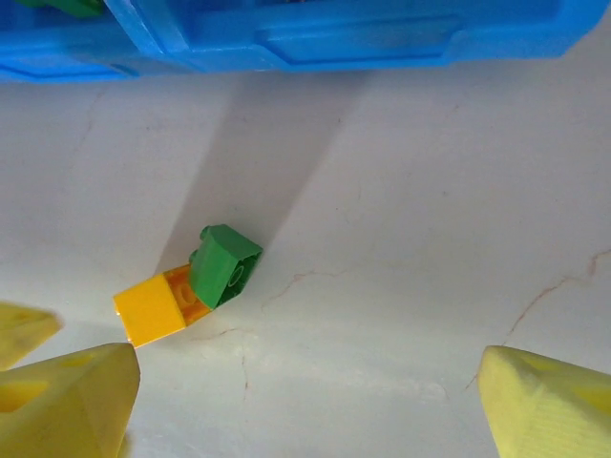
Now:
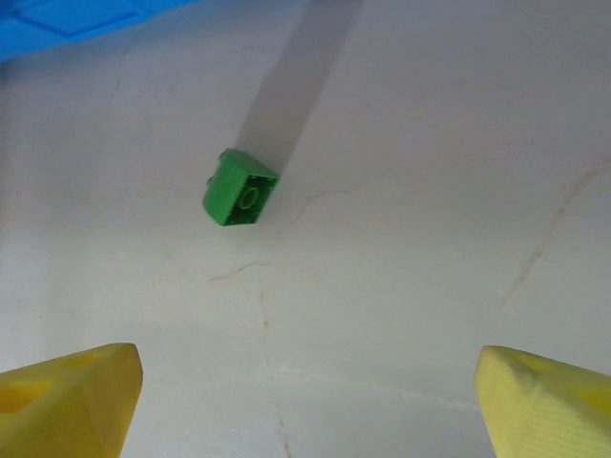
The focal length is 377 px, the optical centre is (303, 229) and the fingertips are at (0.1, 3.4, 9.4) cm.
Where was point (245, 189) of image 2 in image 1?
[234, 270]
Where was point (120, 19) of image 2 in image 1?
[100, 74]
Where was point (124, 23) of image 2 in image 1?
[103, 77]
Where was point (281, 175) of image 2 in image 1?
[265, 250]
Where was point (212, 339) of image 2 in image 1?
[190, 394]
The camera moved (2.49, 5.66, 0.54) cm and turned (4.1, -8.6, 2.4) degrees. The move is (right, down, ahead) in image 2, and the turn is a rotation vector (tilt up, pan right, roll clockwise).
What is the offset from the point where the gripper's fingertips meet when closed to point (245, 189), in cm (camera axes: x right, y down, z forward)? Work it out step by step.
Match in image 1: (234, 270)
Lens distortion: small
With the camera's turn undone = (234, 270) rotated by (-4.1, 8.6, -2.4) degrees = (293, 298)
Shift in y = 298 - 189 = 109 px
Pixels from centre = 298 - 229 = 69 px
Depth = (focal length × move down - pixels from centre × move ahead) / shift = (377 × 5.66 - 69 × 0.54) / 109 = (2133.82 - 37.26) / 109 = 2096.56 / 109 = 19.2 cm
Right of the camera = (x - centre x) × depth / focal length = (245 - 303) × 19.2 / 377 = -3.0 cm
Down from the camera = (y - centre y) × depth / focal length = (189 - 229) × 19.2 / 377 = -2.0 cm
Offset = (right, down, depth) - fingertips = (-3.0, -2.0, 19.2) - (0.1, 3.4, 9.4) = (-3.1, -5.4, 9.8) cm
Between the fingers? no
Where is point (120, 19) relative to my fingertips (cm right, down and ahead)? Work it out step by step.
Match in image 1: (100, 74)
Lens distortion: small
With the camera's turn undone = (100, 74) rotated by (-4.1, 8.6, -2.4) degrees = (167, 120)
Shift in y = 120 - 19 = 101 px
Pixels from centre = 120 - 229 = -109 px
Depth = (focal length × move down - pixels from centre × move ahead) / shift = (377 × 5.66 - (-109) × 0.54) / 101 = (2133.82 - (-58.86)) / 101 = 2192.68 / 101 = 21.7 cm
Right of the camera ≈ -10.7 cm
Down from the camera ≈ -12.3 cm
Offset = (right, down, depth) - fingertips = (-10.7, -12.3, 21.7) - (0.1, 3.4, 9.4) = (-10.8, -15.7, 12.3) cm
Between the fingers? no
